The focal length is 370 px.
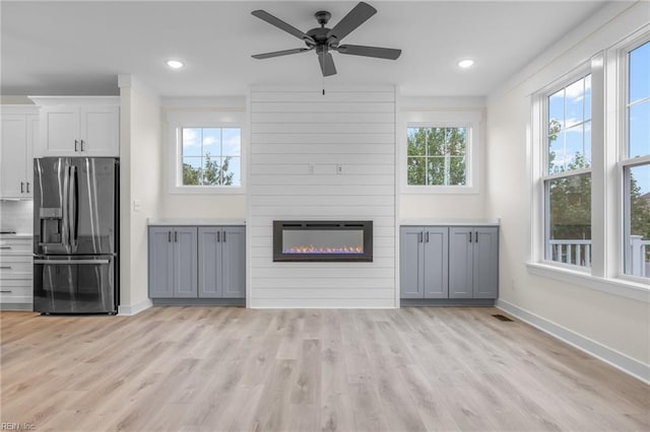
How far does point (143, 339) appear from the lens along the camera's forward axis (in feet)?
10.8

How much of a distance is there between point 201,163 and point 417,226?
121 inches

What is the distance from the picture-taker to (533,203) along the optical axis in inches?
151

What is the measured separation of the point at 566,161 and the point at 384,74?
205cm

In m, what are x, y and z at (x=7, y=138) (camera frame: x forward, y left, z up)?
(4.40, 3.81, 0.93)

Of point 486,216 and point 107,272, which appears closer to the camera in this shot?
point 107,272

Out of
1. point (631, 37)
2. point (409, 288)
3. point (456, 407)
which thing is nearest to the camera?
point (456, 407)

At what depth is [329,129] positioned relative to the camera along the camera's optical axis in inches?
177

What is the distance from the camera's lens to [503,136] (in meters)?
4.45

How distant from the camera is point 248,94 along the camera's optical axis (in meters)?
4.48

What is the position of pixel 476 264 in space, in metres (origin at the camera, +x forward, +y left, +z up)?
(4.54, -1.88, -0.60)

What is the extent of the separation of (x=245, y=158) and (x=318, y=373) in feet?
10.9

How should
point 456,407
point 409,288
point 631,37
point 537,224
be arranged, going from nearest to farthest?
point 456,407 < point 631,37 < point 537,224 < point 409,288

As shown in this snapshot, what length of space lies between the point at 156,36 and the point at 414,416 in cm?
354

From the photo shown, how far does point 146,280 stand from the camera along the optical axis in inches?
178

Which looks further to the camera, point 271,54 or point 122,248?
point 122,248

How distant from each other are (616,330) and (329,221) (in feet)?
9.31

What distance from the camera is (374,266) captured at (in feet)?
14.7

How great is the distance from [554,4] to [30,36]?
4351mm

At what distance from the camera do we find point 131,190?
4.22 meters

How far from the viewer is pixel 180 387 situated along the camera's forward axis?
2.33 m

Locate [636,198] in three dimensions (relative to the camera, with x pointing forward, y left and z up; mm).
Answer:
(2662, -2259, 129)
